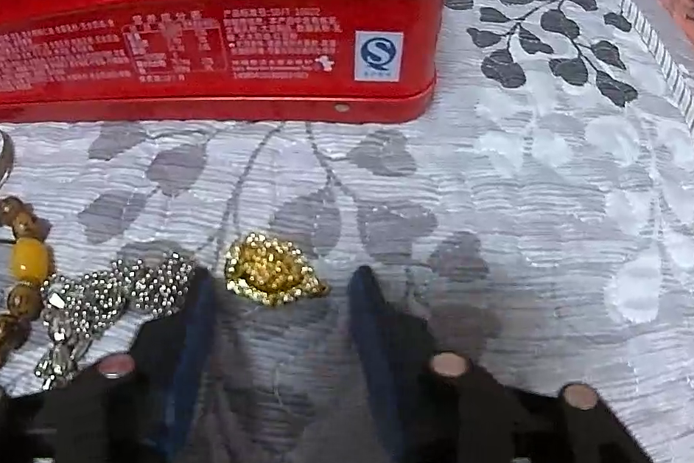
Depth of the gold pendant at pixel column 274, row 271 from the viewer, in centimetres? 12.4 cm
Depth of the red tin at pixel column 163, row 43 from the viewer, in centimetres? 14.0 cm
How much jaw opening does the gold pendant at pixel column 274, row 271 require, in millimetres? 20 mm
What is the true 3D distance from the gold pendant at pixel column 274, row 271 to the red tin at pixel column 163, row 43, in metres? 0.080 m
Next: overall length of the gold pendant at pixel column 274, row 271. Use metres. 0.032 m
